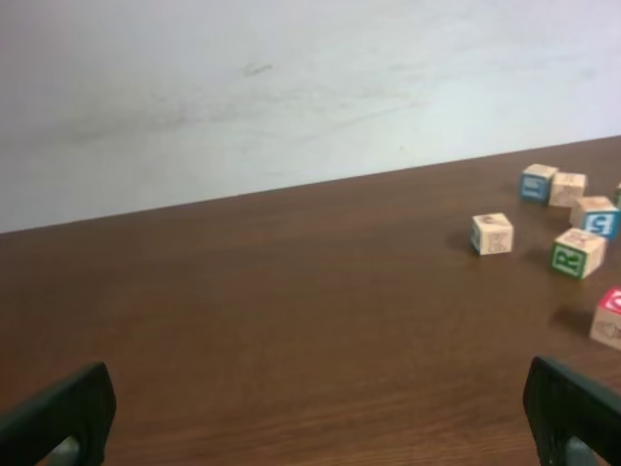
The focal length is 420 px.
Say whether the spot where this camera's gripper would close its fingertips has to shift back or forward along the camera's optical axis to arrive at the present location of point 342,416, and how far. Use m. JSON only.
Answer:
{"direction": "forward", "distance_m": 0.186}

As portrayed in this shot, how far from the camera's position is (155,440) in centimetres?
28.9

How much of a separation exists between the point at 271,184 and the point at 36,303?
1.080 feet

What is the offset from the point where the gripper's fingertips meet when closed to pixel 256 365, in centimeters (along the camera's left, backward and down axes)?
(4.4, -23.9, 7.1)

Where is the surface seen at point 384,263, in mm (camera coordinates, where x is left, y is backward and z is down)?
(-76, -428, 31)

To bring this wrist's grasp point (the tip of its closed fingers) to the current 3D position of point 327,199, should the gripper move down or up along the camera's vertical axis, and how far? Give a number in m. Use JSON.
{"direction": "up", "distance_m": 0.079}

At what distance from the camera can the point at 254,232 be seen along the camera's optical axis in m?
0.528

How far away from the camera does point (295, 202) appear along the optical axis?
1.920 feet

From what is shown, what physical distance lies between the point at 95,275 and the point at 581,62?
0.691 metres

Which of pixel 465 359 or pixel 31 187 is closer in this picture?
pixel 465 359

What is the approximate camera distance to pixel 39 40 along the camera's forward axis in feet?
1.737

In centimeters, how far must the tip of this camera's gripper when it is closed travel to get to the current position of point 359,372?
23.0

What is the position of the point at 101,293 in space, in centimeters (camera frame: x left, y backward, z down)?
(22.8, -46.2, 6.6)

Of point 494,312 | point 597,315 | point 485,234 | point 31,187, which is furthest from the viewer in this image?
point 31,187

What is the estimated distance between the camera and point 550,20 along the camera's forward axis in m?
0.536

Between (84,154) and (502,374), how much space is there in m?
0.588

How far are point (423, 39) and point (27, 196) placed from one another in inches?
23.75

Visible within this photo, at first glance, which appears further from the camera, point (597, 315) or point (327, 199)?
point (327, 199)

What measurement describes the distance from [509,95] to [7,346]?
0.669 meters

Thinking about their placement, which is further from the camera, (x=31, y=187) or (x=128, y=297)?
(x=31, y=187)

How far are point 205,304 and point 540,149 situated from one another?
52.7 centimetres

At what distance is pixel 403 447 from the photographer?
0.839ft

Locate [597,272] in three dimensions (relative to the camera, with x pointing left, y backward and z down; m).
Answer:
(-0.254, -0.362, 0.035)

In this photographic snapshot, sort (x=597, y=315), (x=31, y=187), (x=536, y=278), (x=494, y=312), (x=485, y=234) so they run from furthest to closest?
(x=31, y=187), (x=485, y=234), (x=536, y=278), (x=494, y=312), (x=597, y=315)

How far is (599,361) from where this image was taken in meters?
0.284

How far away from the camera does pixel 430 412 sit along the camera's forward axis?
273mm

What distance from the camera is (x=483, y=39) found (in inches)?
21.42
